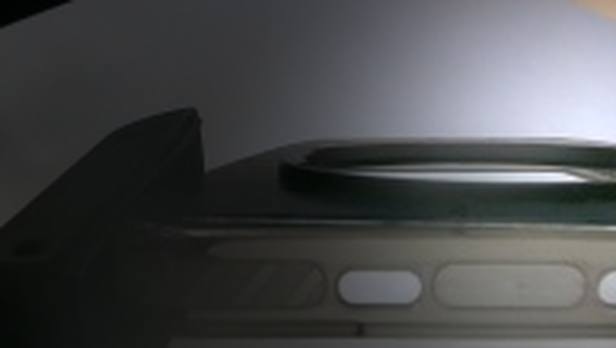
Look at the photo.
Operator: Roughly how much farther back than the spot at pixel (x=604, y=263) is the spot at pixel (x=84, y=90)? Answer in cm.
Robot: about 44cm
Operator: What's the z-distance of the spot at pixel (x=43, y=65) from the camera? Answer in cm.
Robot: about 55cm
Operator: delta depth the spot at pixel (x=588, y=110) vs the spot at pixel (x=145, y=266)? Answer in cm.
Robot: about 31cm
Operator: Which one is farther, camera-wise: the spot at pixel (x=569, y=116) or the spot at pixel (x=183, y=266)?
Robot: the spot at pixel (x=569, y=116)
